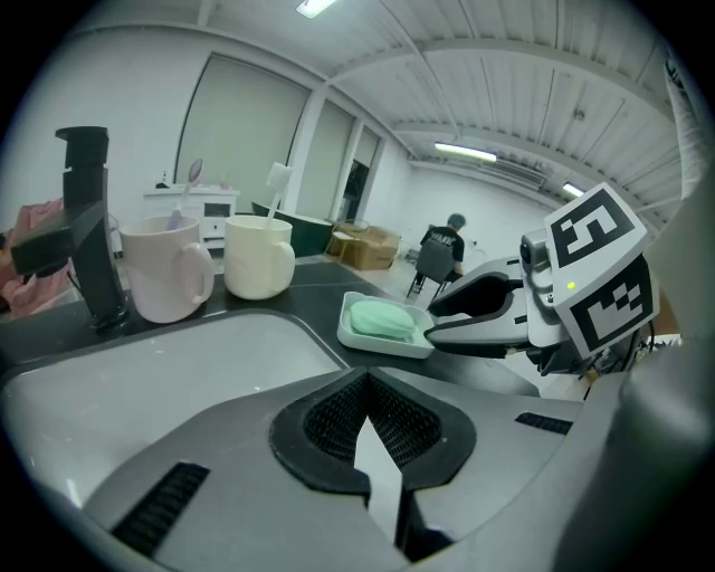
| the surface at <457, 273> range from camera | 1.8 m |
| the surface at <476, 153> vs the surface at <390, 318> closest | the surface at <390, 318> |
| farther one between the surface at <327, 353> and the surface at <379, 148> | the surface at <379, 148> |
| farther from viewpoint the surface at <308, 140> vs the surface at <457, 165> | the surface at <457, 165> |
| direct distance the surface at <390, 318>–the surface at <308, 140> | 3.0 m |
